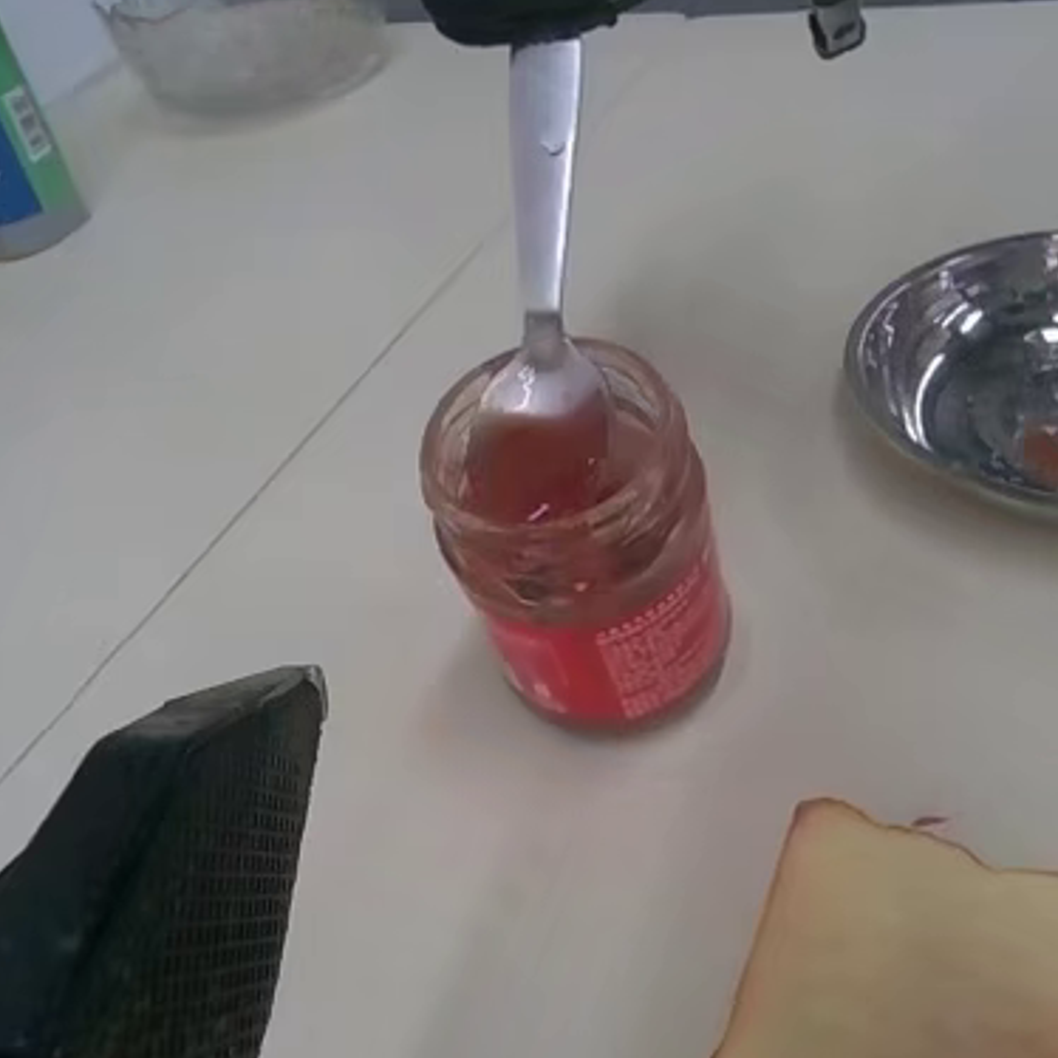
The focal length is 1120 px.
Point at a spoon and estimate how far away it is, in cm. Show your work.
Pixel: (547, 199)
Endpoints: (538, 43), (538, 519)
Apparent size = 519 - 43 = 476 px
Real size ≈ 9.2 cm
Distance from the camera = focal length × real size / apparent size = 1120 × 9.2 / 476 = 21.6 cm
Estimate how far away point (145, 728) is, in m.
0.077
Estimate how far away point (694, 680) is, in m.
0.261
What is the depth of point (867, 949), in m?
0.202
